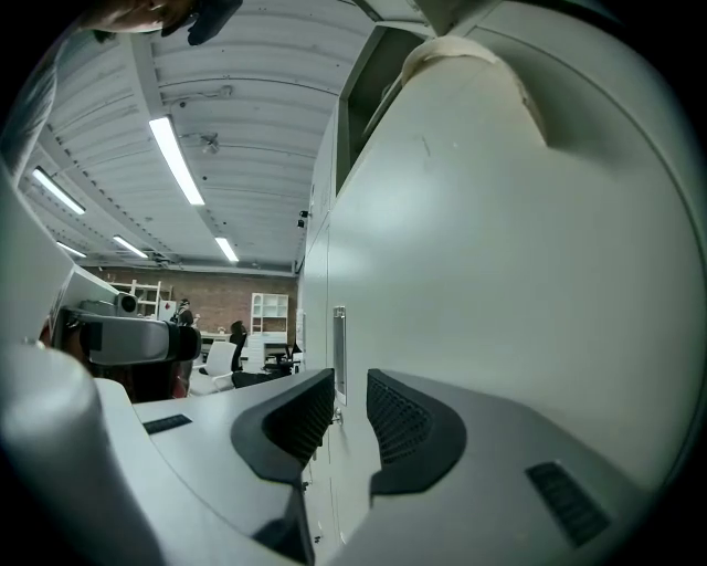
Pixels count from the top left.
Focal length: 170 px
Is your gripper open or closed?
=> Your gripper is open, with a gap between its fingers.
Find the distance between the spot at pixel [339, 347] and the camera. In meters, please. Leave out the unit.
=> 0.20
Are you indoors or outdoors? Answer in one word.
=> Indoors
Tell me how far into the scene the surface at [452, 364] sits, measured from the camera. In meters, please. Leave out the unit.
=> 0.08
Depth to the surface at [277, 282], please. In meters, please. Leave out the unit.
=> 3.98
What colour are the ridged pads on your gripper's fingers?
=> The ridged pads are black.
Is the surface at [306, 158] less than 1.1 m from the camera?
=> no
